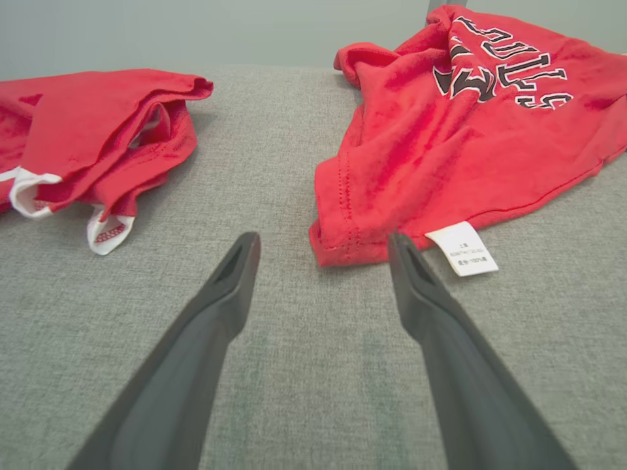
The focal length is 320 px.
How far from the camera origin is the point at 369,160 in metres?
0.169

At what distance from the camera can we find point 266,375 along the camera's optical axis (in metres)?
0.133

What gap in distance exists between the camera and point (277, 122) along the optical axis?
255 mm

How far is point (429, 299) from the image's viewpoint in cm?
7.8

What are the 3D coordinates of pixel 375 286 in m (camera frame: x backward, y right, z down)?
(-0.157, 0.031, 0.025)

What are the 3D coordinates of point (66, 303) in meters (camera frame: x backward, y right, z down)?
(-0.151, -0.118, 0.033)

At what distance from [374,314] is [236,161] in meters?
0.139

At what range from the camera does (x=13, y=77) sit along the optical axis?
685 mm

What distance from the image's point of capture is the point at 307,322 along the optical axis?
0.480 feet

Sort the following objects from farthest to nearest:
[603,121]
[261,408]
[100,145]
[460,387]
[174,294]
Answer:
[603,121] → [100,145] → [174,294] → [261,408] → [460,387]

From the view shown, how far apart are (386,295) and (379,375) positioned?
0.037 metres

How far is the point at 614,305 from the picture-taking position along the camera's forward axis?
0.150 metres

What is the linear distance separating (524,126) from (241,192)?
21.3 cm

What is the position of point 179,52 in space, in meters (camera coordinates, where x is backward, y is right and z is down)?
(-0.643, -0.276, -0.381)

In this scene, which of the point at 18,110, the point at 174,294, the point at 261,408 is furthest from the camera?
the point at 18,110

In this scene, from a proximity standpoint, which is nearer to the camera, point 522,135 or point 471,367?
point 471,367

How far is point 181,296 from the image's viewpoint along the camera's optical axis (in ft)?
0.505

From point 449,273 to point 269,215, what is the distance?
4.02 inches

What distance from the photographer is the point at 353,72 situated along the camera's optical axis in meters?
0.294

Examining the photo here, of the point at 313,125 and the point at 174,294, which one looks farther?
the point at 313,125

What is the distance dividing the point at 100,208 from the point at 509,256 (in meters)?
0.226

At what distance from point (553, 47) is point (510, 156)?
0.202m

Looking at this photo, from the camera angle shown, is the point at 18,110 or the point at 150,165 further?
the point at 18,110
